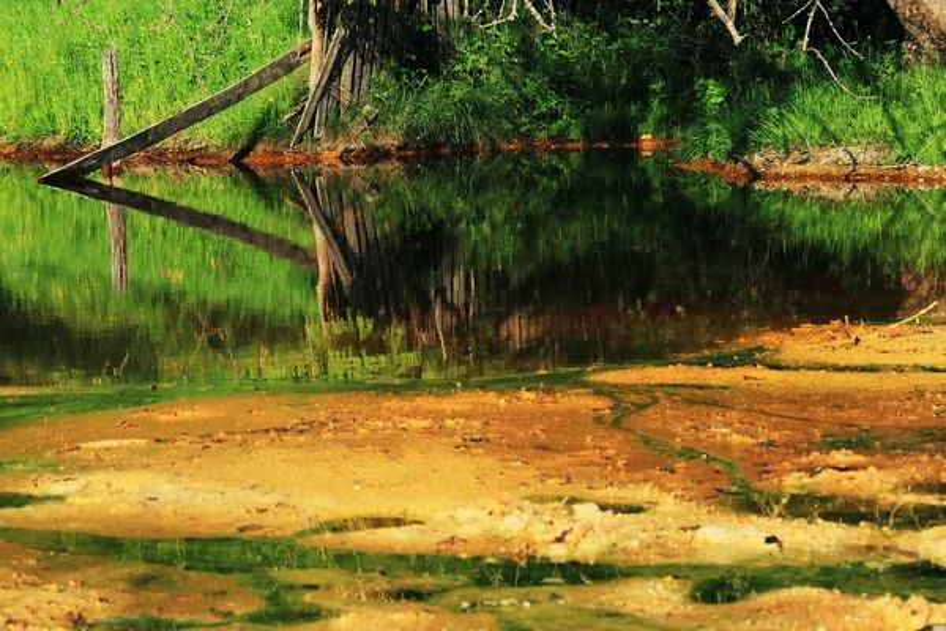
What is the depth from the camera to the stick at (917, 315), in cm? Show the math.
Edge pixels: (889, 328), (938, 302)
True span across the line of sight ≈ 32.9 cm
Apparent span = √((938 - 889)² + (328 - 302)²) = 55 px
Focal length ≈ 1760 px
Distance = focal length · true span / apparent span = 1760 · 32.9 / 55 = 1052.8 cm
